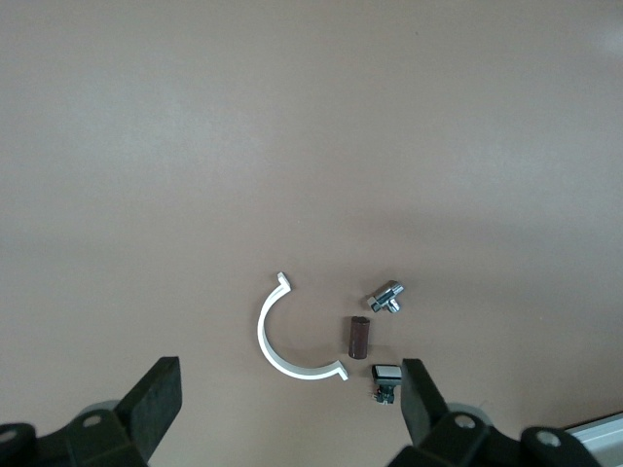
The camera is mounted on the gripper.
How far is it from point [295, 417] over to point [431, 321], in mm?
276 mm
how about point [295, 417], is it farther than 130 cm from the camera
no
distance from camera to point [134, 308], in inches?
23.0 in
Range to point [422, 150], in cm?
56.1 cm
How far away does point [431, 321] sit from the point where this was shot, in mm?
609 mm
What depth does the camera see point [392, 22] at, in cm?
52.9 cm
